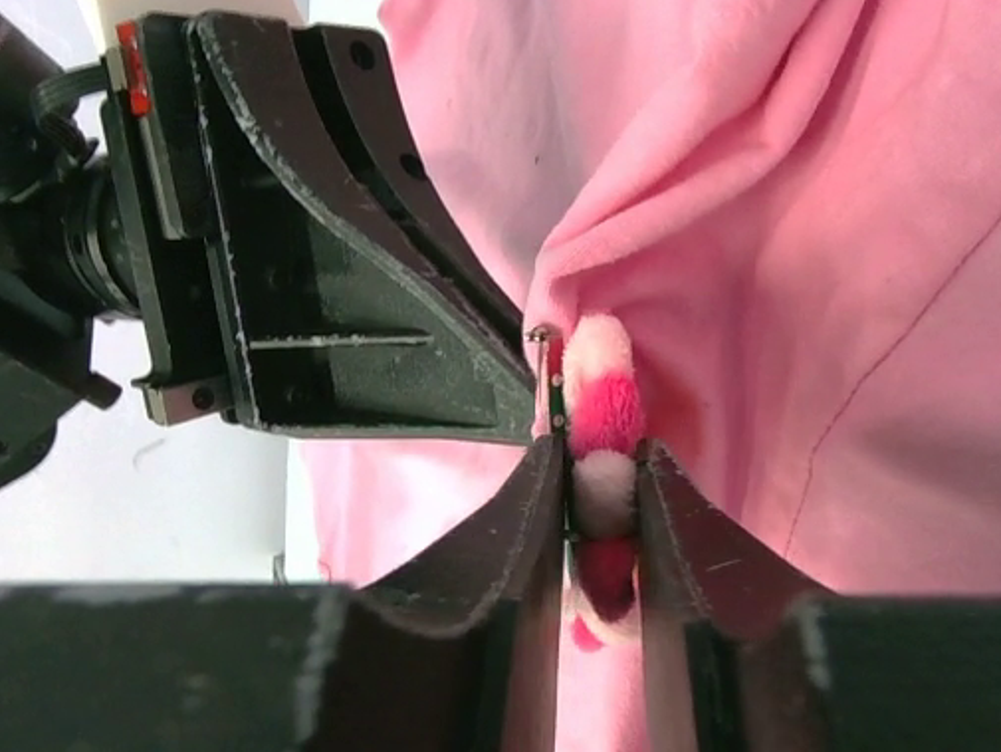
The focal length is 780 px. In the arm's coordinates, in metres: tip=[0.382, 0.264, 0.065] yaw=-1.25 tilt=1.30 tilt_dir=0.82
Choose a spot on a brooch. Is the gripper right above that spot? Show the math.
Brooch: pixel (601, 409)
Spot straight below the gripper: (760, 451)
Error right in the image ≈ 0.014 m, ignoring height (the point only appears left of the landing spot because of the viewpoint)
Error up in the image ≈ 0.007 m
Image right, in the arm's axes = (cos(yaw), sin(yaw)) = (cos(-1.25), sin(-1.25)) = (0.315, -0.949)
Image up, in the arm's axes = (-sin(yaw), cos(yaw)) = (0.949, 0.315)
Move = error right · image right + error up · image up = 0.014 · (0.315, -0.949) + 0.007 · (0.949, 0.315) = (0.011, -0.011) m
New position = tip + move = (0.382, 0.264) + (0.011, -0.011) = (0.393, 0.253) m
Distance to move = √(0.011² + (-0.011)²) = 0.016 m
Lined up (within 0.02 m)? 0.016 < 0.02, so yes
